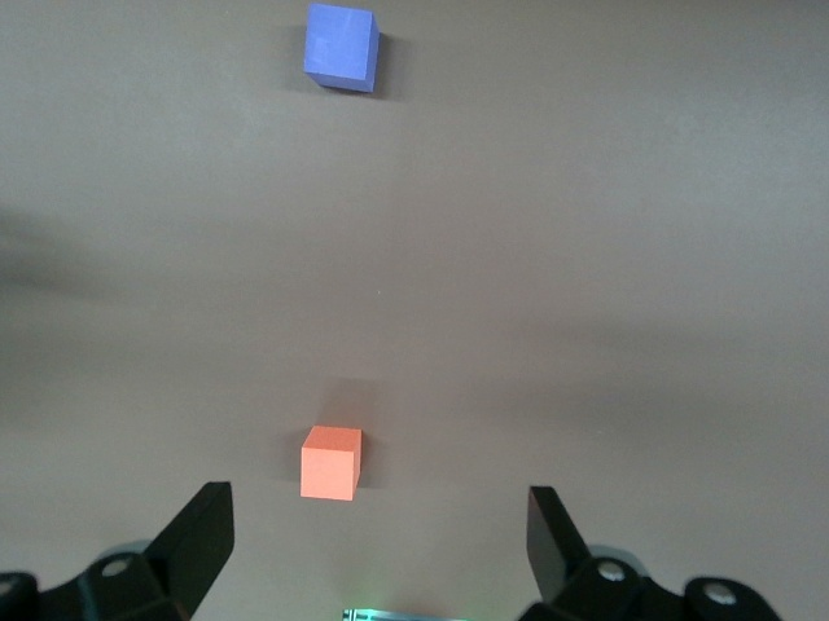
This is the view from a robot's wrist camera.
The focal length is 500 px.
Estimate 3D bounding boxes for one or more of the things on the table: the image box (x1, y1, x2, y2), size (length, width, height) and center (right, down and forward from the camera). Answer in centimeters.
orange cube: [301, 426, 361, 501], [6.6, 6.5, 5.7], [-9.6, 17.9, 60.0] cm

